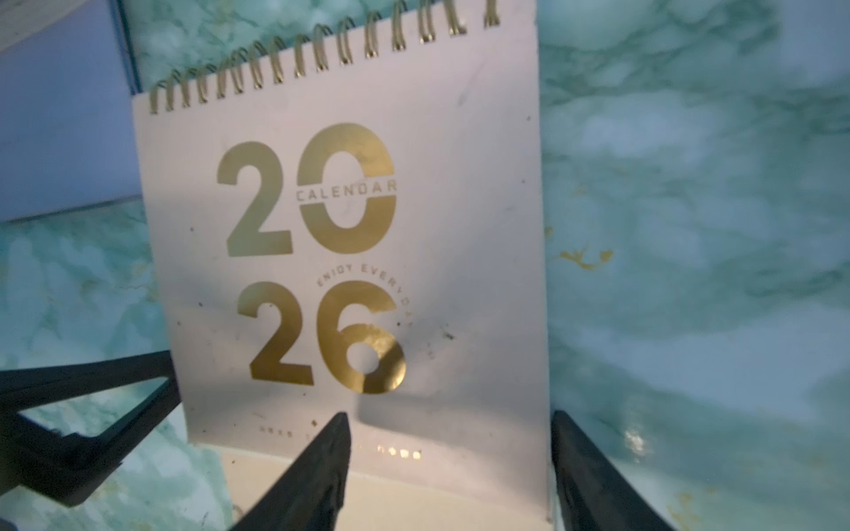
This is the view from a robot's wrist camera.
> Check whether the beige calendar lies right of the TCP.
no
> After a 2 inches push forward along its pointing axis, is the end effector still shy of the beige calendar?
no
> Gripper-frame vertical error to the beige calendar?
2.9 inches up
